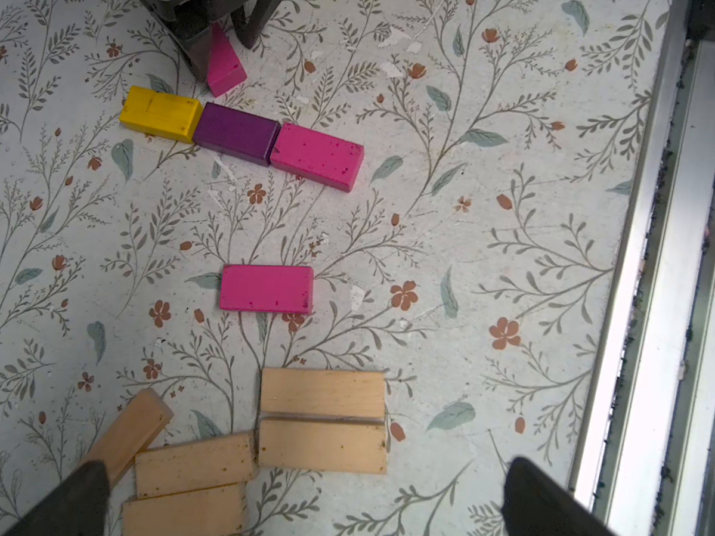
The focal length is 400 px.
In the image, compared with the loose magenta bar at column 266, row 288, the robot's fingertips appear lower.
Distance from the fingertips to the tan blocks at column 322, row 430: 15.1cm.
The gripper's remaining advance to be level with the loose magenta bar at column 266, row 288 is 16.0cm.
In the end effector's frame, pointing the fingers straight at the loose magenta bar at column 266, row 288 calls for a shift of 2.4cm to the left and 4.9cm down.
